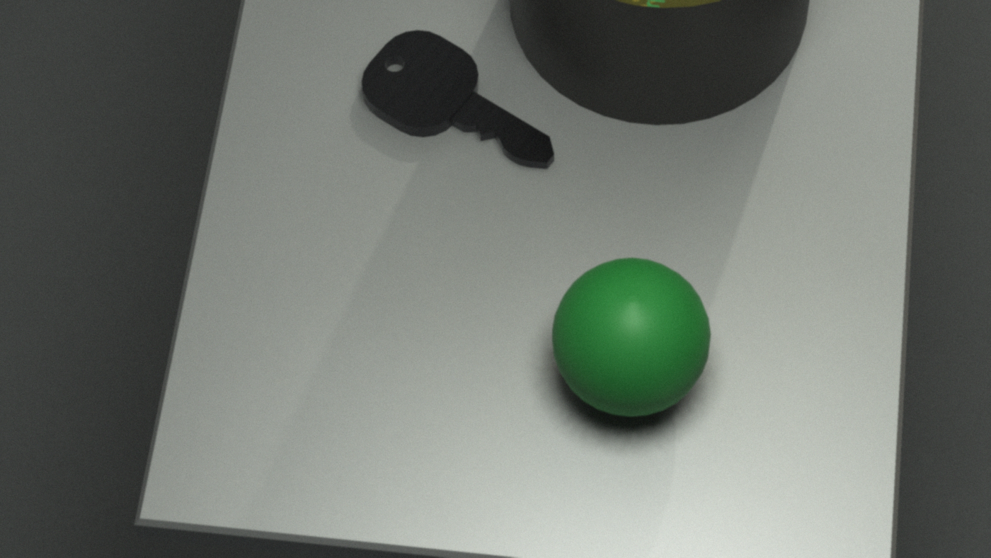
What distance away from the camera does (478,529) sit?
1.541 ft

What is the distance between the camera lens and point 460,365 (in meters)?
0.486

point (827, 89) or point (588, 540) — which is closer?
point (588, 540)

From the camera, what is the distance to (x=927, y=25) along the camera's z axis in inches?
27.10

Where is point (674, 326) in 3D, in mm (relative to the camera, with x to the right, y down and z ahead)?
(32, 8, 459)

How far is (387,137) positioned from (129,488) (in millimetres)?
157

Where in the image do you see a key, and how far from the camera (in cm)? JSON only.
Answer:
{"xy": [444, 98], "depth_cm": 51.0}

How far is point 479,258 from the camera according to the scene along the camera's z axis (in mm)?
497

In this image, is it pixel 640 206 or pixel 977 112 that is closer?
pixel 640 206

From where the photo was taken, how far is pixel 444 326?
0.490 m

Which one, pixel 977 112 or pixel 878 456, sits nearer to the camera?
pixel 878 456

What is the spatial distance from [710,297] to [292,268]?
79 mm

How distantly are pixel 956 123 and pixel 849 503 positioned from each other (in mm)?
225

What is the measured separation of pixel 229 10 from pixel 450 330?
0.755 feet

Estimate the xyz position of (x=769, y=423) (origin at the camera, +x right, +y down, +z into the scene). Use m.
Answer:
(0.050, 0.027, 0.479)

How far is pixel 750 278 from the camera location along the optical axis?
49.3 centimetres

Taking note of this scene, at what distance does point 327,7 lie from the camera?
52.6 cm

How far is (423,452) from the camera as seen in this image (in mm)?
477
